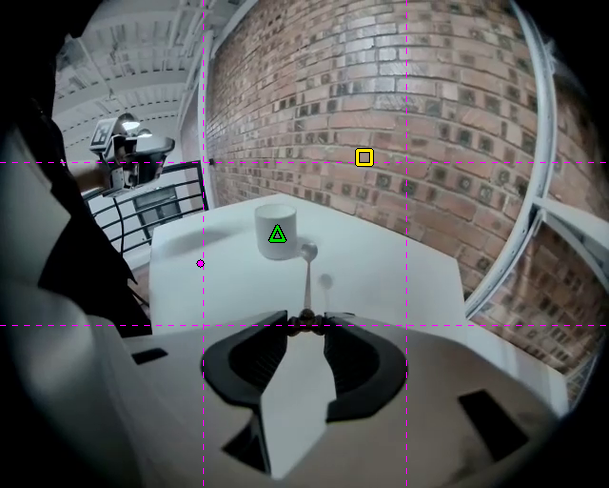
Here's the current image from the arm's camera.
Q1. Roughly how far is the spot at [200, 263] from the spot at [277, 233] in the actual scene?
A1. Approximately 0.185 meters.

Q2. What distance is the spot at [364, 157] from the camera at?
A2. Estimated at 0.425 meters.

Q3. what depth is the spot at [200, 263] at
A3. Somewhere near 0.264 meters.

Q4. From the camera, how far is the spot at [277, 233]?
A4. It's about 0.259 meters away.

